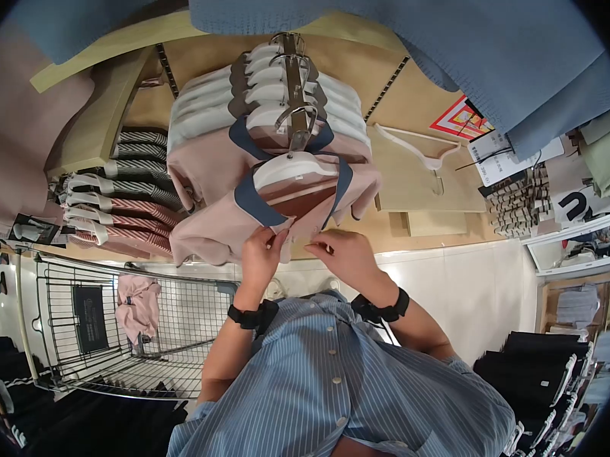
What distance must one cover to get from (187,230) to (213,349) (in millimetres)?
215

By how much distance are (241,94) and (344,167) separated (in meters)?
0.224

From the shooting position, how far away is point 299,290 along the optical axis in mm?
1439

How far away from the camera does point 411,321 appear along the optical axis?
13.88 inches

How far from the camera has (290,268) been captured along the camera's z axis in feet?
4.649

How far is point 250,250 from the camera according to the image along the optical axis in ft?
1.275

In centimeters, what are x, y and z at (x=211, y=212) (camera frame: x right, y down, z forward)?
(-14.9, -2.5, 35.4)

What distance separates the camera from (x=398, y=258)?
1586 mm

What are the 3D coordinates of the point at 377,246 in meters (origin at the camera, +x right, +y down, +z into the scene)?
(0.509, 0.128, 1.603)

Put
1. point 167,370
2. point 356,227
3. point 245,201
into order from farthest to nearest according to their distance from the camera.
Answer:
point 356,227 > point 167,370 > point 245,201

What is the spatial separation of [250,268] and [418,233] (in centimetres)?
144.7

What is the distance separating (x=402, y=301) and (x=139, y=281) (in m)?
0.981

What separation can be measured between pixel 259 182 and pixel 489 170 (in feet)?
0.931

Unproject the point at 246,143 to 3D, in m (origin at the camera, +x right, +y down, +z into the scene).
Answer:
(-0.103, -0.152, 0.390)

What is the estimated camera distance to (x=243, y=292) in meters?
0.384

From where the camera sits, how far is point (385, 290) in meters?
0.360

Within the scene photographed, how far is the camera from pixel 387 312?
0.366 m

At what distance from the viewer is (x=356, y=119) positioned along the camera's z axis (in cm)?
49.9

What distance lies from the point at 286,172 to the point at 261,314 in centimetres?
26.7

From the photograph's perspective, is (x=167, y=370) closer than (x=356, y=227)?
Yes

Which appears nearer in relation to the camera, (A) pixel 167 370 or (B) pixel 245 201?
(B) pixel 245 201

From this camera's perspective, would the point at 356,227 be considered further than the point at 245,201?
Yes

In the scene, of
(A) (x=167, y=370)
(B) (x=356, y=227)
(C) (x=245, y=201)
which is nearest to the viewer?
(C) (x=245, y=201)
